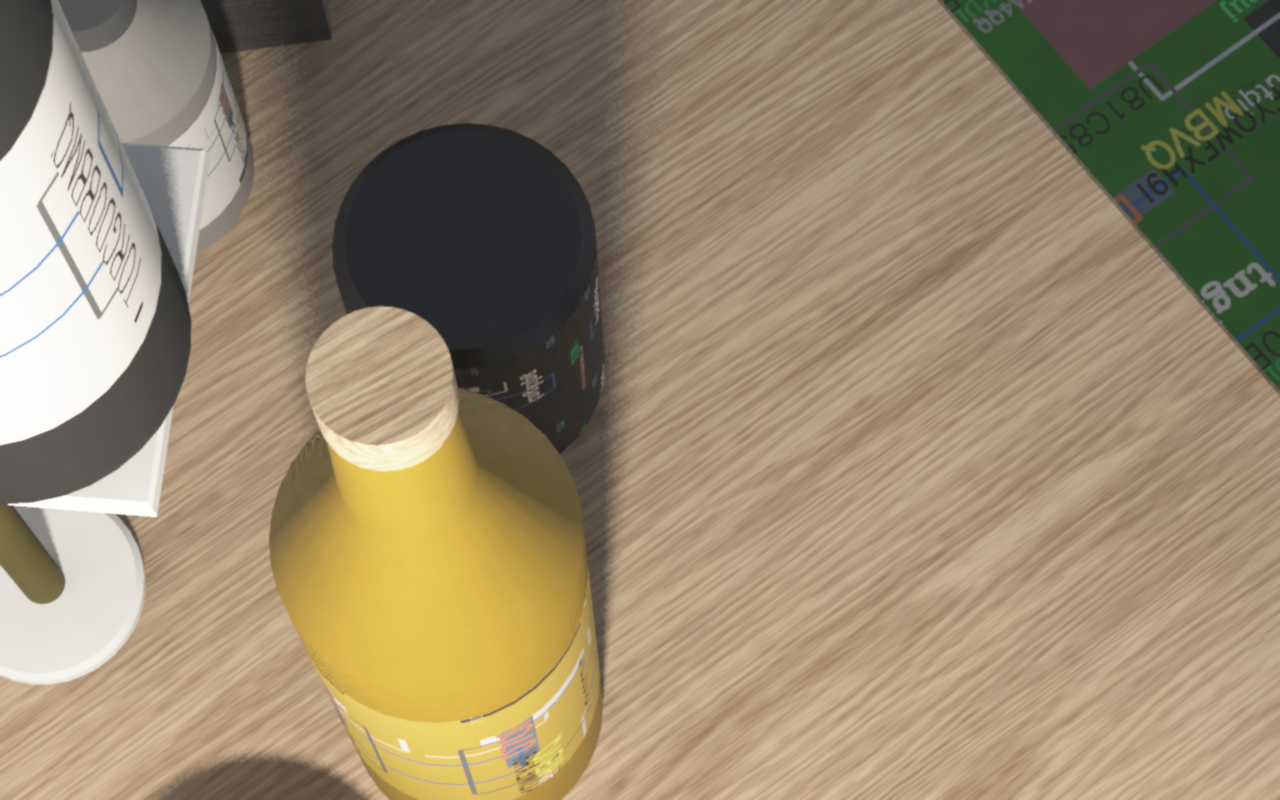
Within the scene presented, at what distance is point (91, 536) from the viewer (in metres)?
0.879

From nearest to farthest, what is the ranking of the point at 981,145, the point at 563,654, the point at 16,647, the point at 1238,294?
the point at 563,654, the point at 16,647, the point at 981,145, the point at 1238,294

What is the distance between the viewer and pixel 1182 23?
178.2 cm

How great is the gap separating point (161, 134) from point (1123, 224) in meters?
0.305

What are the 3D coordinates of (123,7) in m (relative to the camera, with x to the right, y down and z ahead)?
(-0.144, -0.110, 0.803)

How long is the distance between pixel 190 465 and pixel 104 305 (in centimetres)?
33.2

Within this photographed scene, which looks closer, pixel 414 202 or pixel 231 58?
pixel 414 202

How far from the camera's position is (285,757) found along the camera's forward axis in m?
0.864

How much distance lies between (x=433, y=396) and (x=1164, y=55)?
126.5cm

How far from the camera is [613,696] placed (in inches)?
34.22

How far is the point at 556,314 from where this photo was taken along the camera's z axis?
2.604 feet

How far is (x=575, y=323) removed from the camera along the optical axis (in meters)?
0.806

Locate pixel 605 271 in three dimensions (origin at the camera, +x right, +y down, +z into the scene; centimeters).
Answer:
(-1.1, -4.1, 91.4)

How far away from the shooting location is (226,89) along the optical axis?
0.870m

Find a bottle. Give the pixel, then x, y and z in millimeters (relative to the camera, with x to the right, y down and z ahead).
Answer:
(437, 573), at (-46, 39, 649)

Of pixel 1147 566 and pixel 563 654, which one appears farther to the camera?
pixel 1147 566

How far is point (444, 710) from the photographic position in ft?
2.306

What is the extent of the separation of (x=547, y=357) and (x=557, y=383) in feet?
0.087
